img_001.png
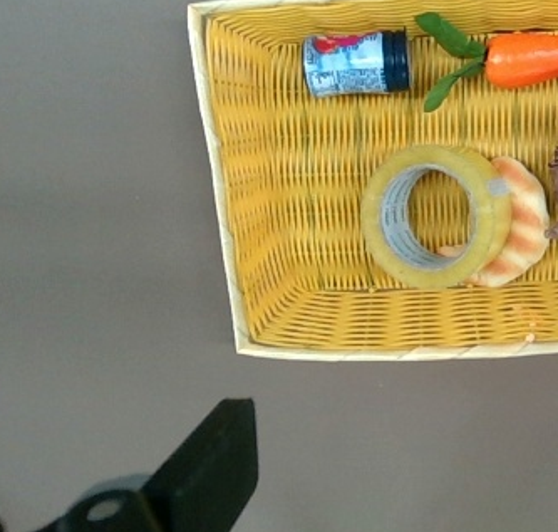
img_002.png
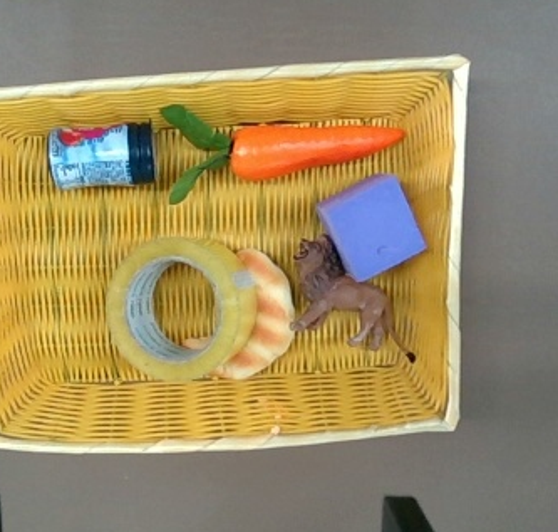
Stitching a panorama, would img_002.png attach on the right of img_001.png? yes
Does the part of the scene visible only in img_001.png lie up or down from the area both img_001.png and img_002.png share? down
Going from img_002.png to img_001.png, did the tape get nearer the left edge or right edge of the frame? right edge
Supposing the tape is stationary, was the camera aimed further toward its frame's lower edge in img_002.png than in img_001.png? no
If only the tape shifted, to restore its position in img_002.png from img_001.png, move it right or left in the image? left
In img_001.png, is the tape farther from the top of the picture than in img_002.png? no
